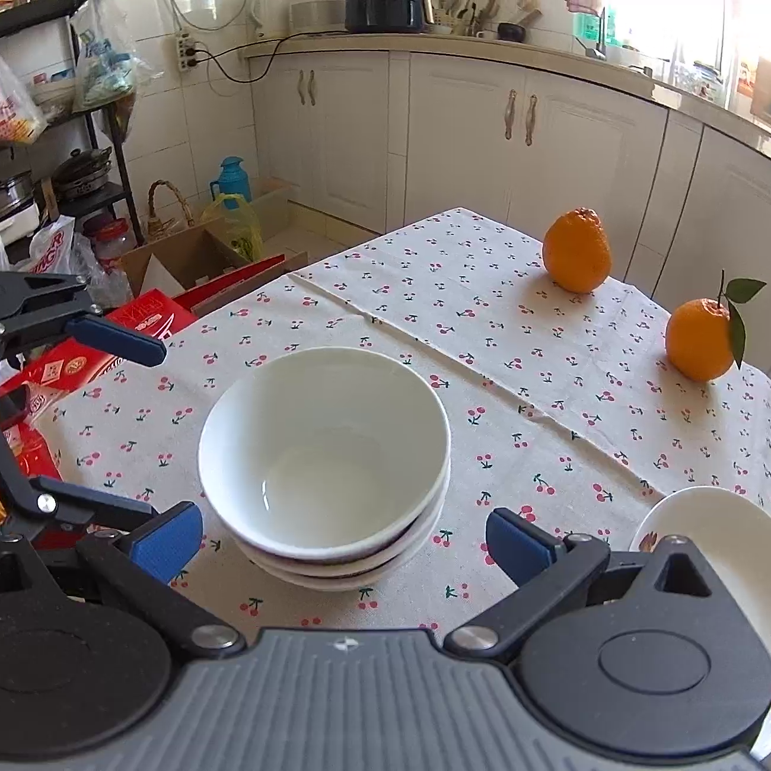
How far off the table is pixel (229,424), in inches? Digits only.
3.1
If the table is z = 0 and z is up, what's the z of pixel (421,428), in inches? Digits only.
3.2
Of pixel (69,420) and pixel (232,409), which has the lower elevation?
pixel (69,420)
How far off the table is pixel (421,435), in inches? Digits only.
3.1
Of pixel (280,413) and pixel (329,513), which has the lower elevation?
pixel (329,513)
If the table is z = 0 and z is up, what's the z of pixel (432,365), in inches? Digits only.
0.0
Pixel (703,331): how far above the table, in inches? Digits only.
2.2
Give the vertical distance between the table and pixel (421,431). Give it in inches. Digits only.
3.2
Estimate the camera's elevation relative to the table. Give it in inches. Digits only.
9.3
